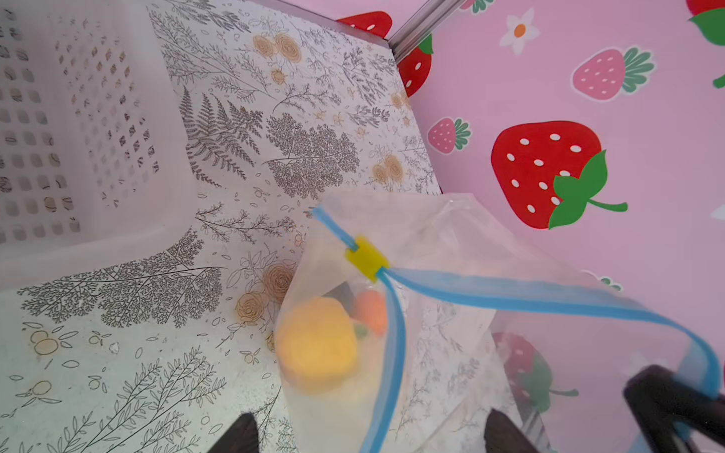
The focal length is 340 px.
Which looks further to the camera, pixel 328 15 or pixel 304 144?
pixel 328 15

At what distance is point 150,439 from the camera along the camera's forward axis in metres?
0.249

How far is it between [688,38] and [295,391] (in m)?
0.625

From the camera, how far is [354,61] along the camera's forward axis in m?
0.565

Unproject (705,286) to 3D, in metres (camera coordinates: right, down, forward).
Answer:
(0.473, 0.077, 0.441)

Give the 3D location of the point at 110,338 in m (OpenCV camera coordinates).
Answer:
(-0.187, 0.078, 0.253)

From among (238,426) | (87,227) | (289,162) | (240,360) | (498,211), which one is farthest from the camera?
(498,211)

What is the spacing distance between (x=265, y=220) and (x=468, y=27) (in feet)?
1.699

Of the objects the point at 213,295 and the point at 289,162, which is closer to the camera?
the point at 213,295

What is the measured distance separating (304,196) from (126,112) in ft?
0.666

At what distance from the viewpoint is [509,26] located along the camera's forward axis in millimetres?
573

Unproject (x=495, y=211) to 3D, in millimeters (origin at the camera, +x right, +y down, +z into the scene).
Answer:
(254, -25, 633)

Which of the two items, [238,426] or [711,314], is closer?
[238,426]

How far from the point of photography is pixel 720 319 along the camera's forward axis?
1.426ft

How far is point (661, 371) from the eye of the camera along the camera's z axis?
0.127m

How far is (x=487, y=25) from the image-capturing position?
59.7 centimetres

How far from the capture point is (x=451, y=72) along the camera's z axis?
0.654m

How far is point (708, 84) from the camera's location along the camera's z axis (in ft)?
1.373

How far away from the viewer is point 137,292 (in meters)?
0.272

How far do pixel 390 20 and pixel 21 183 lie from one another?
60.3cm

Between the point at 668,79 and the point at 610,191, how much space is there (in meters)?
0.151

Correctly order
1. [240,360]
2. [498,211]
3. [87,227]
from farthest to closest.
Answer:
[498,211]
[240,360]
[87,227]

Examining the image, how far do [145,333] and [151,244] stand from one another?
0.367 feet
